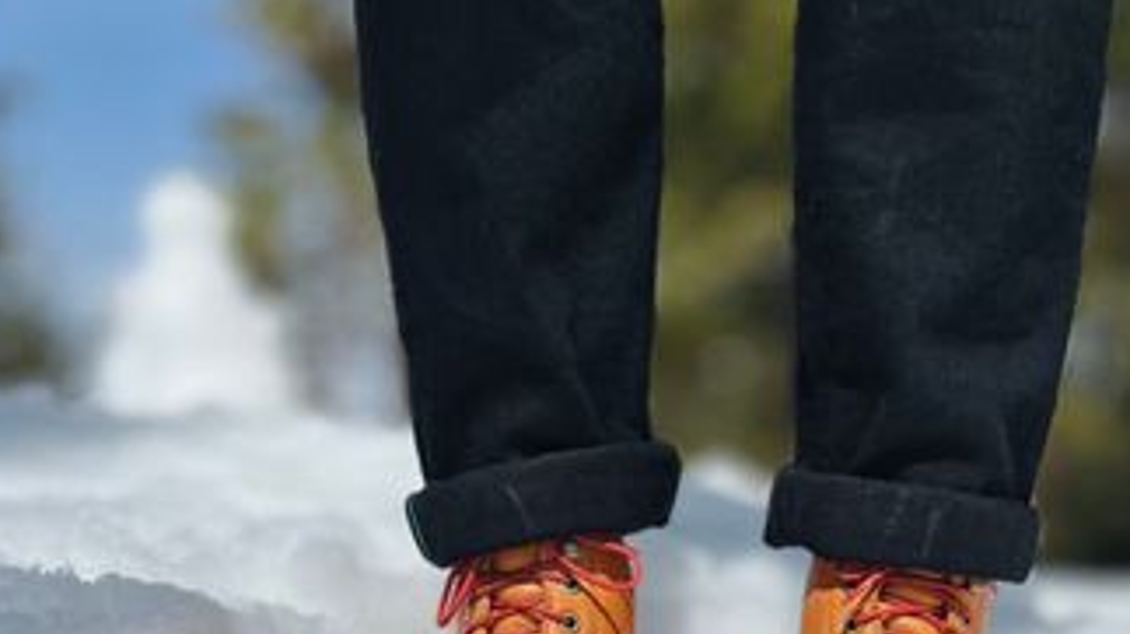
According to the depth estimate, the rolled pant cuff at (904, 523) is 45.6 inches from the camera.
